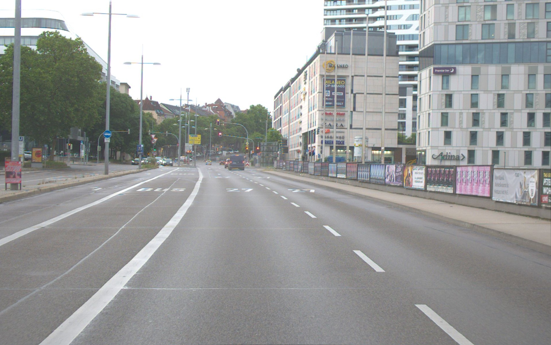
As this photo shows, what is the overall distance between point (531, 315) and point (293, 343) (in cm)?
277

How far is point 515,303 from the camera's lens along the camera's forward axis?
10.4 meters

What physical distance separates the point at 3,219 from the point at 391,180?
23505mm

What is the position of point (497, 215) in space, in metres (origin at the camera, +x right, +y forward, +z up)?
(5.49, 24.36, -1.05)

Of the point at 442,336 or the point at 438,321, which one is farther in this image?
the point at 438,321

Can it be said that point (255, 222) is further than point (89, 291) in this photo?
Yes

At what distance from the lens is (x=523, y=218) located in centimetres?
2301

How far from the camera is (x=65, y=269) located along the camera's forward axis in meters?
13.5

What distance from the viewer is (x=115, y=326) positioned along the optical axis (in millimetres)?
8952

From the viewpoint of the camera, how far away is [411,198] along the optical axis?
109 ft

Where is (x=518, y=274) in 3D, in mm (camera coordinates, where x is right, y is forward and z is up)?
(3215, 13022, -1343)

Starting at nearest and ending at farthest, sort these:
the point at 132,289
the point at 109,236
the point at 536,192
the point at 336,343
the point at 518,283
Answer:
1. the point at 336,343
2. the point at 132,289
3. the point at 518,283
4. the point at 109,236
5. the point at 536,192

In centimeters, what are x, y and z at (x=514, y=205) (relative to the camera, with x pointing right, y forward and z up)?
(633, 2614, -86)

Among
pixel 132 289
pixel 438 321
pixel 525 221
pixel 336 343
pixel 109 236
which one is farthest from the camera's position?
pixel 525 221

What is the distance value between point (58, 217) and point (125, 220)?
7.16ft

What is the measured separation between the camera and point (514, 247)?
17135 millimetres

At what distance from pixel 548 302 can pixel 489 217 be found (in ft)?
42.8

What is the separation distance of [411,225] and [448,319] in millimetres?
12561

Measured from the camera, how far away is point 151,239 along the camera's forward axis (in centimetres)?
1780

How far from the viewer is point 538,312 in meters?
9.90

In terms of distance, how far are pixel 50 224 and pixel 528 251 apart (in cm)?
1029

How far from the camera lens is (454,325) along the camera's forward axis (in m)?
9.03
